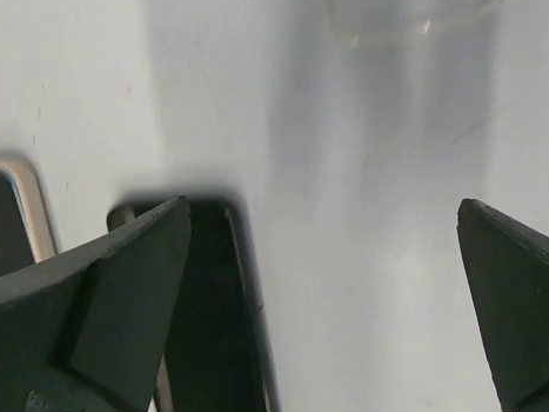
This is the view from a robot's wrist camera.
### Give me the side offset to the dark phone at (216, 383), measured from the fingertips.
left 58 mm

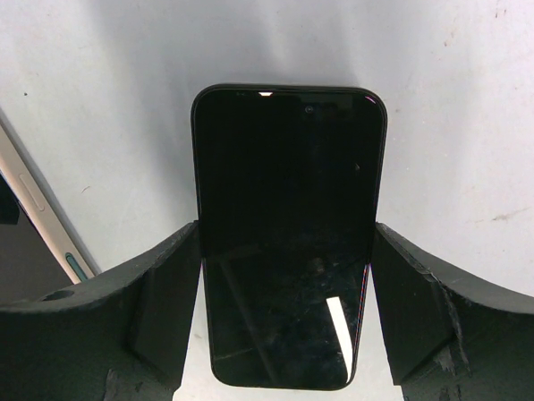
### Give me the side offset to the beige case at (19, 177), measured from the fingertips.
left 117 mm

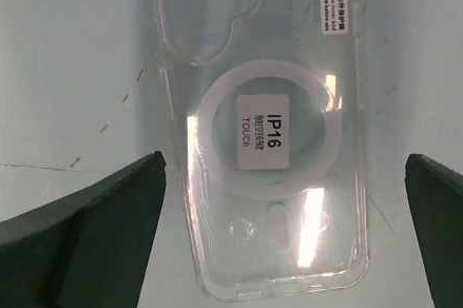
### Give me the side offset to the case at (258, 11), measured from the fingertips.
left 10 mm

